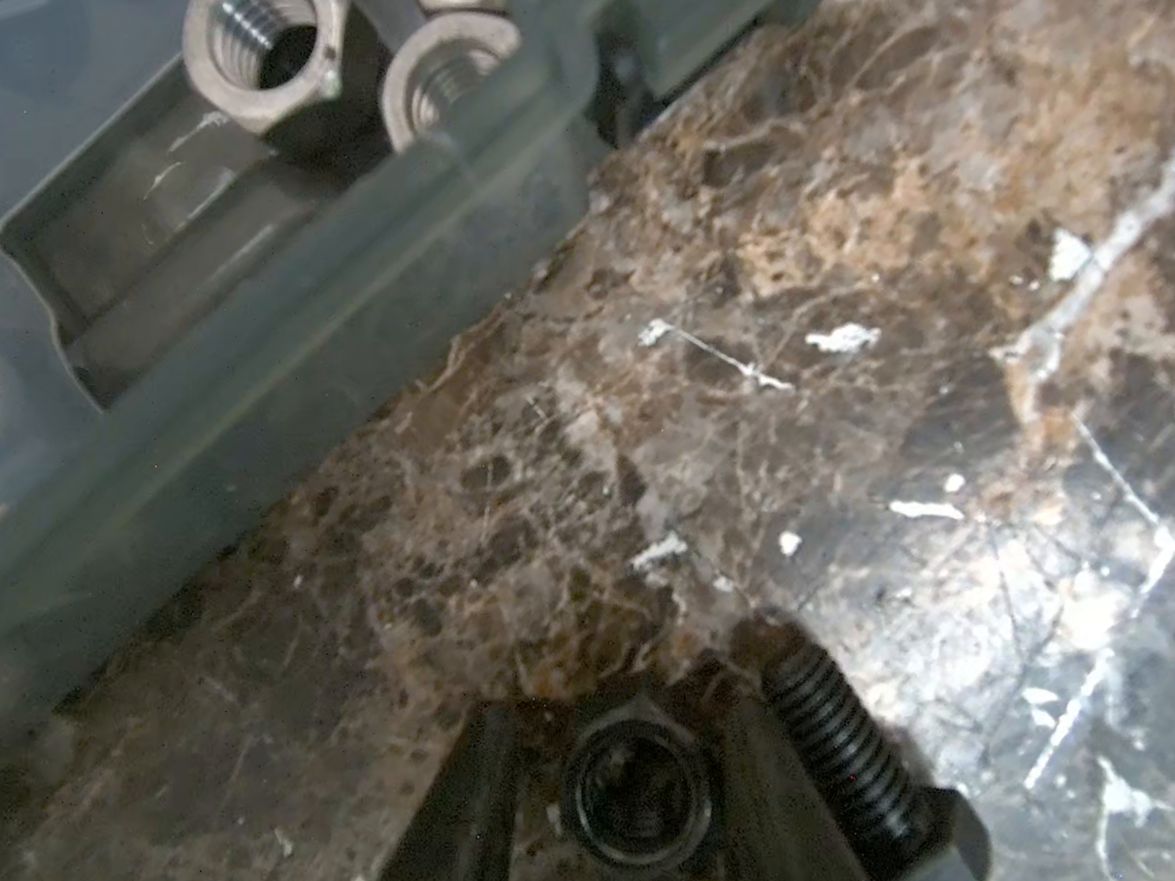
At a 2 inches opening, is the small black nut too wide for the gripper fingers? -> no
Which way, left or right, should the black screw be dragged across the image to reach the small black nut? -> left
